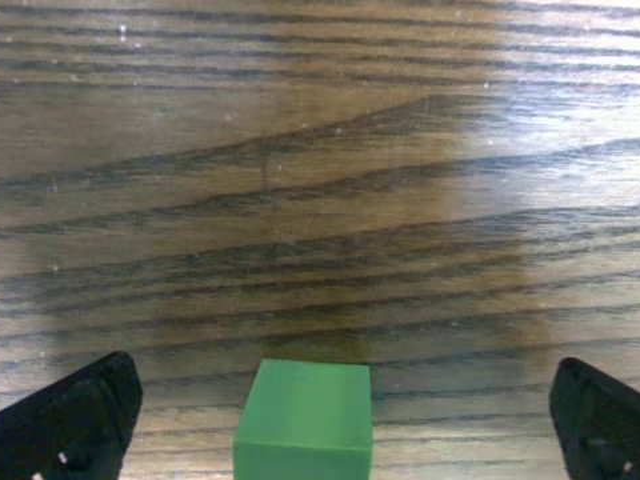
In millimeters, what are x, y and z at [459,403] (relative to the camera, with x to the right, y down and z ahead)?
(34, 40, 103)

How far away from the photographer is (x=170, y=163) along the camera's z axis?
91mm

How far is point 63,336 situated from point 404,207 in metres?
0.09

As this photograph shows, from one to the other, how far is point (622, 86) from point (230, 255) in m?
0.09

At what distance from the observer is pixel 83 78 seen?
0.09 metres

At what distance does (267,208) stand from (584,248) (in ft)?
0.22

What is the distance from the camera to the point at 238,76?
8.5 centimetres

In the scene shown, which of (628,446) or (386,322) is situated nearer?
(628,446)

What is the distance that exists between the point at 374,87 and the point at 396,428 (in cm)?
8.0

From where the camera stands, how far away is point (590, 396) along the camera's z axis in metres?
0.08

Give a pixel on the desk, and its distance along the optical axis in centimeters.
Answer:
[318, 159], 8.8 centimeters

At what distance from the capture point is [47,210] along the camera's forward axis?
0.315 feet

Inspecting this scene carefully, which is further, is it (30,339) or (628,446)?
(30,339)

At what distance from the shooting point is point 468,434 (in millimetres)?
106

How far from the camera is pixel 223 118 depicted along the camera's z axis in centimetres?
8.7

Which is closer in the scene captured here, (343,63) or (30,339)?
(343,63)

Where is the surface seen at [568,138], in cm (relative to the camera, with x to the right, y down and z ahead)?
(4.9, -2.0, 8.3)

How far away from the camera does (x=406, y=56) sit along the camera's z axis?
8.1 centimetres
